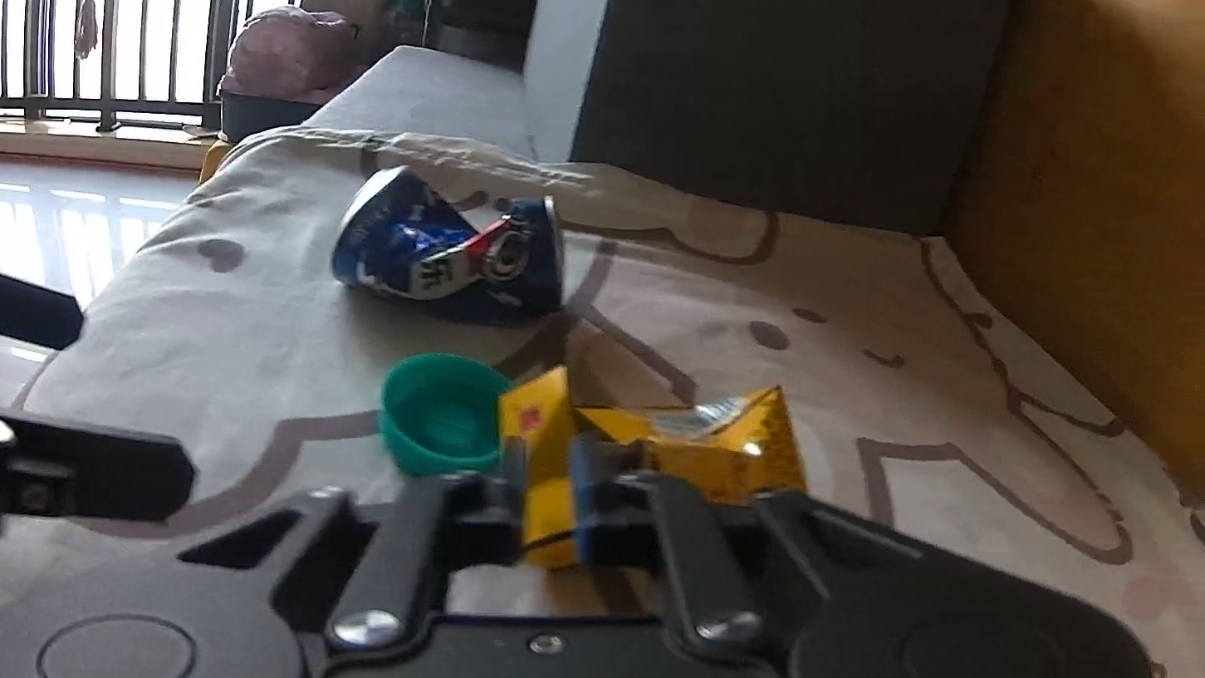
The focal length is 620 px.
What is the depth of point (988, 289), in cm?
42.6
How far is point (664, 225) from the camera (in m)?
0.419
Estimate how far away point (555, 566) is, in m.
0.164
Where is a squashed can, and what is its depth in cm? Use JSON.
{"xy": [404, 243], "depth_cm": 24.8}
